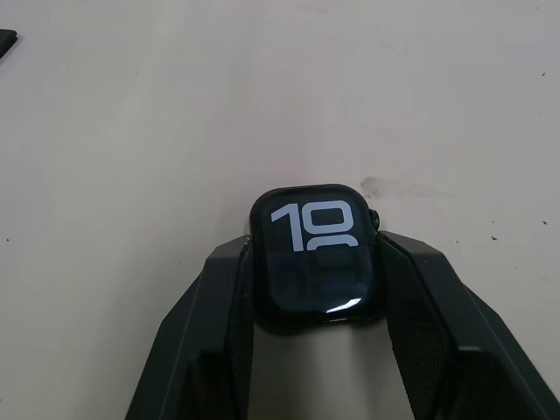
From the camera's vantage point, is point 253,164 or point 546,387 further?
point 253,164

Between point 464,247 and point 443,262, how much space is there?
1.56 inches

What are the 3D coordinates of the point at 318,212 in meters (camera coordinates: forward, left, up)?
(0.097, -0.010, -0.001)

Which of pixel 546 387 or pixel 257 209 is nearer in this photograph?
pixel 546 387

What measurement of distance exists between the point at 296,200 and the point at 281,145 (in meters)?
0.04

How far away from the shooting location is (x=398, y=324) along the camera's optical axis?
3.18 inches

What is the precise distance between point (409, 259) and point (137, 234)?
82 mm

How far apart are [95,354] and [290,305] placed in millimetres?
55

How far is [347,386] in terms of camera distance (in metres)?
0.09

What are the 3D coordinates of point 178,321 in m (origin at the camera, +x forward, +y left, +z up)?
(0.064, 0.019, -0.021)

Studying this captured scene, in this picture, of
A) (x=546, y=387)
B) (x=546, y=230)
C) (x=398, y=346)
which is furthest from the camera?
(x=546, y=230)

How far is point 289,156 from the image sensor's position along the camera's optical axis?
12.4cm

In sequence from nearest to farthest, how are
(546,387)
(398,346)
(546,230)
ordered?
(546,387) < (398,346) < (546,230)

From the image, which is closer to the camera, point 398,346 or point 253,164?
point 398,346

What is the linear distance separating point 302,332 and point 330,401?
0.02 metres

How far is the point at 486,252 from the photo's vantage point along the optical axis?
10.5 cm

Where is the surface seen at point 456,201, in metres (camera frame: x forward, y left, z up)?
(0.113, -0.058, 0.003)

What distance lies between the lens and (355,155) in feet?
0.40

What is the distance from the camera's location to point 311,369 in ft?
0.30

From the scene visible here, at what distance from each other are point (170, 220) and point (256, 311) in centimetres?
4.3

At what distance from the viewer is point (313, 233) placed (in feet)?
0.31

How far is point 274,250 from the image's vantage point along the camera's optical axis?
0.303 ft

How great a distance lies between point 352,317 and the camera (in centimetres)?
8.8
